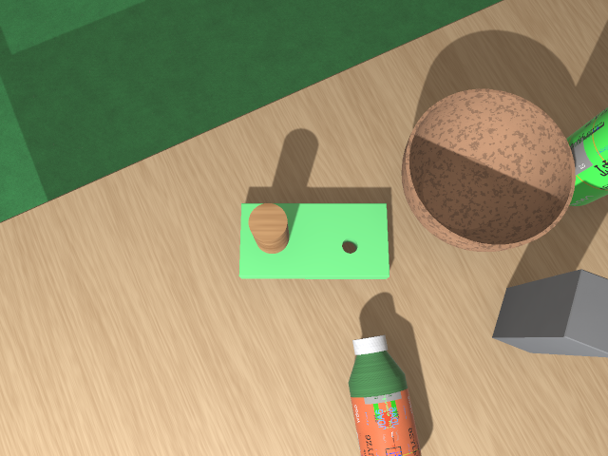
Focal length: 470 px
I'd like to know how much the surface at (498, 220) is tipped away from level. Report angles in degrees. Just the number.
45
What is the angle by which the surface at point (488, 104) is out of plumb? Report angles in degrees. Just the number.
6
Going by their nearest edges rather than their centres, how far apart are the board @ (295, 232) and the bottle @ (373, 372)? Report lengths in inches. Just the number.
2.1
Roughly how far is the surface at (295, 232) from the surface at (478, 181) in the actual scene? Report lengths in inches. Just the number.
7.8
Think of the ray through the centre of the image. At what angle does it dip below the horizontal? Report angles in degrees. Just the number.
77
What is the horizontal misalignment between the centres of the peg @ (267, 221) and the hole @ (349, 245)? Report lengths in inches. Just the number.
3.0
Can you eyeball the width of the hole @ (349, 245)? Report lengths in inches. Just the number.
0.6
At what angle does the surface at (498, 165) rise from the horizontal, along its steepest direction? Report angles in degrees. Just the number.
45
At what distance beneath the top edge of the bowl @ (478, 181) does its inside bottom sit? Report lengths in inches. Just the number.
3.0
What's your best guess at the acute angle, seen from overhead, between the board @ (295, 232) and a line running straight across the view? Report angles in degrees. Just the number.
0
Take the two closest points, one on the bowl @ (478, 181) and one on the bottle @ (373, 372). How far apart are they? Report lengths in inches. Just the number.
3.9
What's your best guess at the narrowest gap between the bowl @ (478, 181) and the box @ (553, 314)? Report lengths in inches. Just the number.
1.2
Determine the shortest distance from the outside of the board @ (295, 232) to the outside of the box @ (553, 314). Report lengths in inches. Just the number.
4.5
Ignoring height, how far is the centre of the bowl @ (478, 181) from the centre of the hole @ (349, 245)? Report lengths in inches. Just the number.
5.2
